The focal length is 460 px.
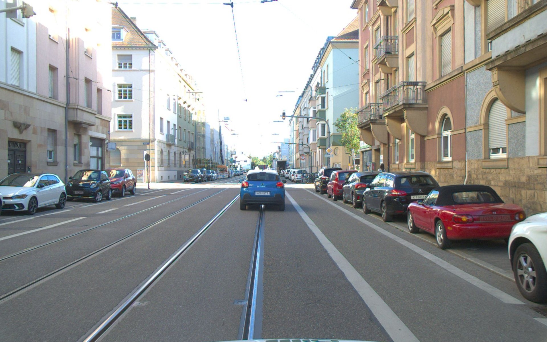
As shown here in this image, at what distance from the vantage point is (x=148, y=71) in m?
51.7

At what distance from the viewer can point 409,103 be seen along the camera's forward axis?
24.1 m

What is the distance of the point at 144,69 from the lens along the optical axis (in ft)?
169

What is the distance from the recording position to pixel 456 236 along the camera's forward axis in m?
9.15

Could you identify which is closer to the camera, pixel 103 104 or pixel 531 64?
pixel 531 64

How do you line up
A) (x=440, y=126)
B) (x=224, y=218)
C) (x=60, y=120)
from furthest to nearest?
(x=60, y=120)
(x=440, y=126)
(x=224, y=218)

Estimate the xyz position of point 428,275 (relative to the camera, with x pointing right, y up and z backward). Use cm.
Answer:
(232, -157, -707)

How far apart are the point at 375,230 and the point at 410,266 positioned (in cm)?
430

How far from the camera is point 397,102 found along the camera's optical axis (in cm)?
2269

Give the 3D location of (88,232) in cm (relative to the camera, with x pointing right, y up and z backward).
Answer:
(-467, -151, -1134)

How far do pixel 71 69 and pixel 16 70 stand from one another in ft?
17.7

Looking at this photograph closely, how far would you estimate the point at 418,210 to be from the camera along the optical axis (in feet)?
36.7

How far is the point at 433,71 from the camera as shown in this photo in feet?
68.5

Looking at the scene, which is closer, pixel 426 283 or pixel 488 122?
pixel 426 283

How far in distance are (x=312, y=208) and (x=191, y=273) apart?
1212 cm

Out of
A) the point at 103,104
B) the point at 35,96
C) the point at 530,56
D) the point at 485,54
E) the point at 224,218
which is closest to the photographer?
the point at 530,56

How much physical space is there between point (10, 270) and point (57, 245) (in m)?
2.35

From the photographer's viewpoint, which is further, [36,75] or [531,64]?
[36,75]

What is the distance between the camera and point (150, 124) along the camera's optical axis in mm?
51655

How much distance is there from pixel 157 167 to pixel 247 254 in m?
45.7

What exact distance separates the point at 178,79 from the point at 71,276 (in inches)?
2403

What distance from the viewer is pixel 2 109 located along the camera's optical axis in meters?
21.6

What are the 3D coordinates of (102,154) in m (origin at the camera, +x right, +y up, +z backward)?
(-13.54, 1.05, -35.53)
